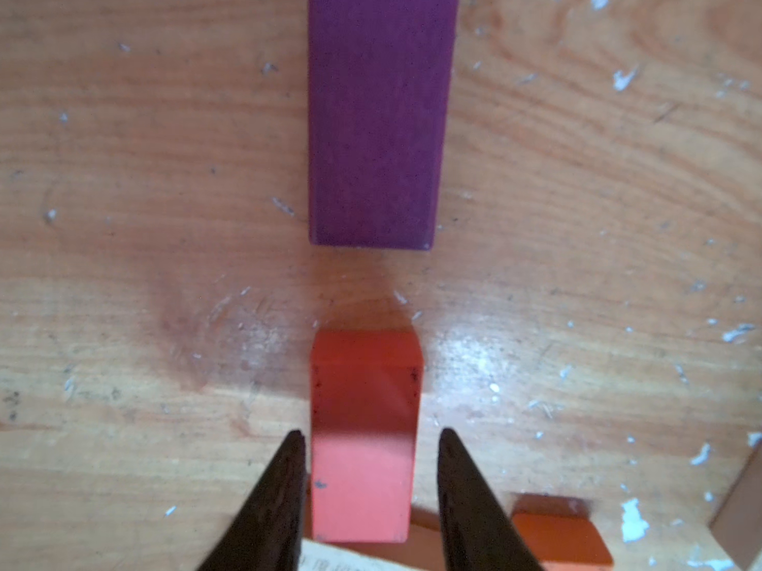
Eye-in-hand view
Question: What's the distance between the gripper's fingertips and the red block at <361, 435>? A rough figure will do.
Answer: 1 cm.

